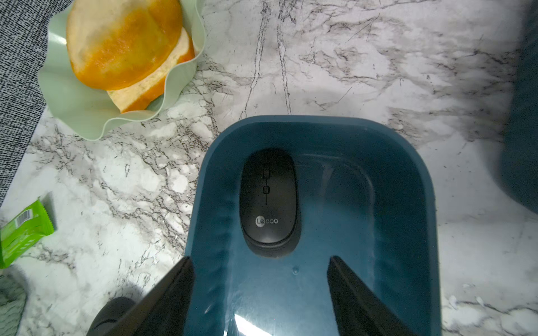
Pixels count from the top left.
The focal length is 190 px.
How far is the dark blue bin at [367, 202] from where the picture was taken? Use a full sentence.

The distance between the lens and the dark blue bin at [367, 202] is 18.2 centimeters.

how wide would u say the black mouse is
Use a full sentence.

To fit around the black mouse, the fingers should spread 5.3 centimeters.

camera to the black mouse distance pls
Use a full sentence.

Looking through the camera, the black mouse is about 16.7 centimeters away.

